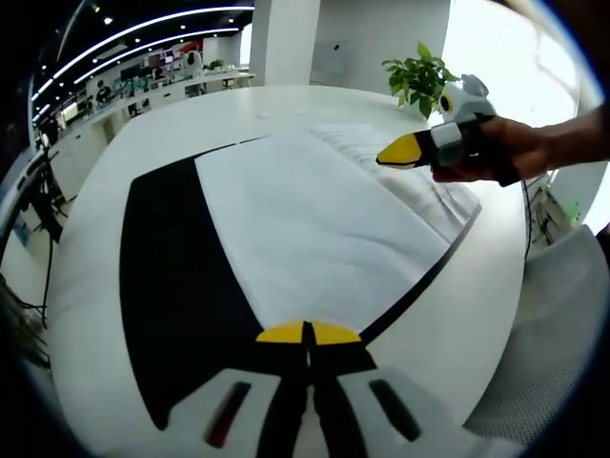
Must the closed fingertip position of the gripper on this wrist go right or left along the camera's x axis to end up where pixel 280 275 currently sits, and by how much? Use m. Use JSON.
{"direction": "left", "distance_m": 0.023}

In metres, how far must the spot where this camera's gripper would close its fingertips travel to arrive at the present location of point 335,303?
0.023

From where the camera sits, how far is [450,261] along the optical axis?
170 millimetres

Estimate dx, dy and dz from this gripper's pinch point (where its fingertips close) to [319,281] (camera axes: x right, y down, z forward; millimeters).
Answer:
(6, -20, 26)

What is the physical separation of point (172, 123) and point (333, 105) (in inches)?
19.21

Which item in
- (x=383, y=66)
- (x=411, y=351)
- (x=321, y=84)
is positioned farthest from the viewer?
(x=321, y=84)

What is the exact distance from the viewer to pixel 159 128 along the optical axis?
37.6cm

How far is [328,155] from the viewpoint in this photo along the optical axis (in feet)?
0.879

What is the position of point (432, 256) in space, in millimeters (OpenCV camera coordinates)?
(118, 26, 162)

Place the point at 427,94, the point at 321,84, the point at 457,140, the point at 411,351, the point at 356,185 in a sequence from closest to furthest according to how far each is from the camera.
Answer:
the point at 411,351 < the point at 457,140 < the point at 356,185 < the point at 427,94 < the point at 321,84

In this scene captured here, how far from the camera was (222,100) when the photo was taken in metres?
0.556

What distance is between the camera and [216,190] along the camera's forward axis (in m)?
0.205

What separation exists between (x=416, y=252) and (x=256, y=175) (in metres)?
0.190

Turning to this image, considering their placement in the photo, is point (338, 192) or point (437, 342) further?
point (338, 192)

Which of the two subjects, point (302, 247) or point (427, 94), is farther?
point (427, 94)

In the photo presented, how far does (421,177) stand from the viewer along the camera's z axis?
0.261 meters

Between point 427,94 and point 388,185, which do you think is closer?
point 388,185

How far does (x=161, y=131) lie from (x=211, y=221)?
40.2 cm

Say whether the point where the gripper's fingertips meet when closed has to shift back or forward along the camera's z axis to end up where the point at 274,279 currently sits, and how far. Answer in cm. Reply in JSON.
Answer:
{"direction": "forward", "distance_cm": 2.5}

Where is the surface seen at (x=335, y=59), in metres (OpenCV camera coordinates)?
(0.444, -2.696, 2.335)

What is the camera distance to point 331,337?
0.269ft

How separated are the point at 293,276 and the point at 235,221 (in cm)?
7.5

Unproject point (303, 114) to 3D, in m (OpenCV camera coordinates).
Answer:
(-0.009, -0.278, 0.436)

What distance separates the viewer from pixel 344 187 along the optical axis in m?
0.219

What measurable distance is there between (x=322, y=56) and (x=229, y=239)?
3.703 metres

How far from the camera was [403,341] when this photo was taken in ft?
0.383

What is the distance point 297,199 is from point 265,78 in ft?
9.060
